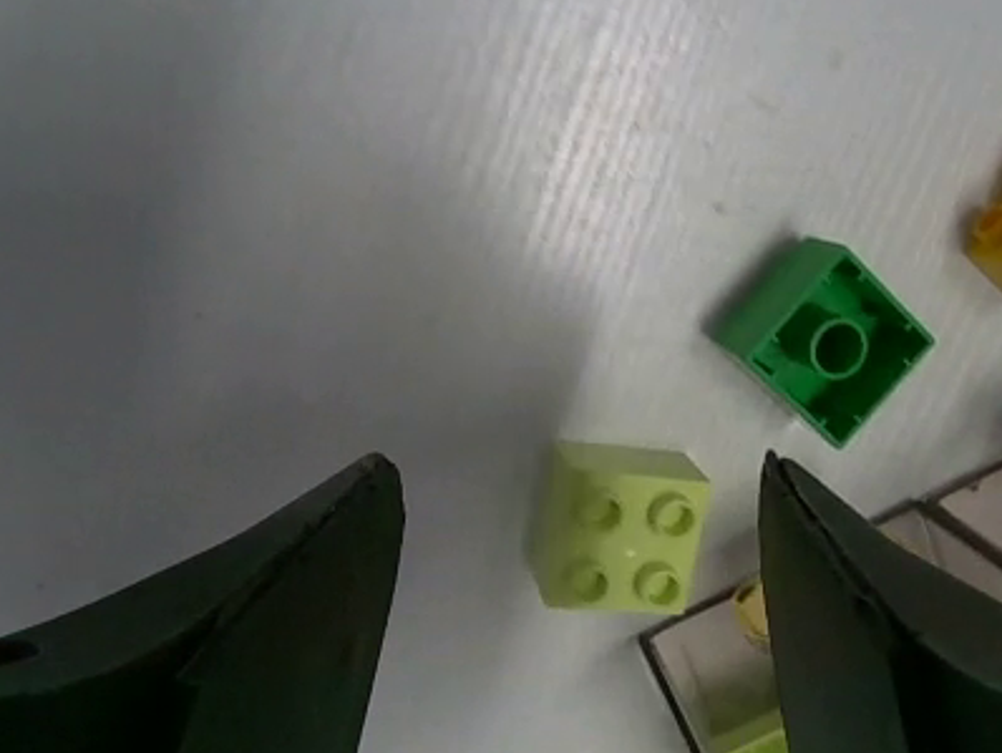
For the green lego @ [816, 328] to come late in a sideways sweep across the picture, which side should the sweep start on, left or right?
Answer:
left
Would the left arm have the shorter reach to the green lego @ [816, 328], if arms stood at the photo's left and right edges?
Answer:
no
